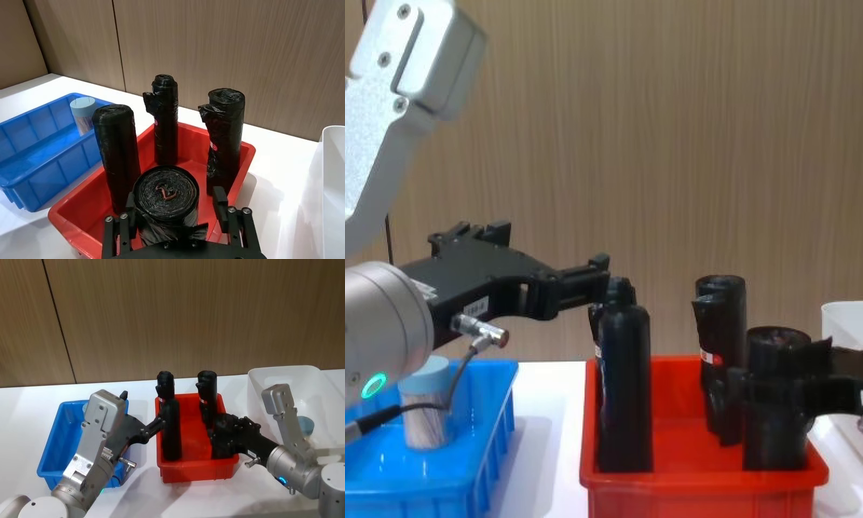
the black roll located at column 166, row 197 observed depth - 14 centimetres
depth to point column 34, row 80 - 77 centimetres
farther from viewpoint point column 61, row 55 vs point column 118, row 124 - point column 61, row 55
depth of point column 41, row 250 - 27 centimetres
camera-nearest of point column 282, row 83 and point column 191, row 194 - point column 191, row 194
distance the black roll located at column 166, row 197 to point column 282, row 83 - 40 centimetres
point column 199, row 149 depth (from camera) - 38 centimetres
